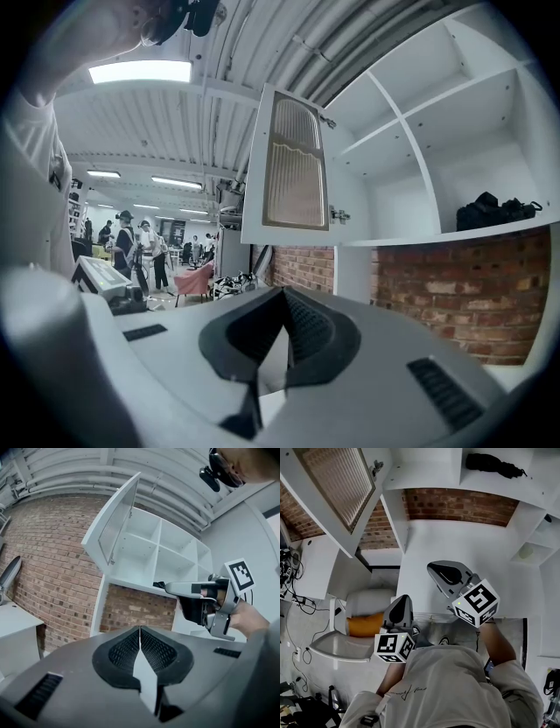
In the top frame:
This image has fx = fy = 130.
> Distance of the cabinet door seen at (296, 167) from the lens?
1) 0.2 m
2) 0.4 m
2) 0.4 m
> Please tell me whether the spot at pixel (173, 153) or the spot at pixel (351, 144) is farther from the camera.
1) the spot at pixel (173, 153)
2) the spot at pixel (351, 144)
1) the spot at pixel (173, 153)
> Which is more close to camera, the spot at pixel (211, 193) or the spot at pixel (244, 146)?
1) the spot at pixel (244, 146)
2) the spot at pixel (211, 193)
1) the spot at pixel (244, 146)
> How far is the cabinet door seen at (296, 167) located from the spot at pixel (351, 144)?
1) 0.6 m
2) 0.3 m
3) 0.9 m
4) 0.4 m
4) 0.4 m
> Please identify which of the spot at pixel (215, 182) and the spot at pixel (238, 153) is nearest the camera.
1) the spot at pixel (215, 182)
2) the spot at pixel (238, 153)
2) the spot at pixel (238, 153)
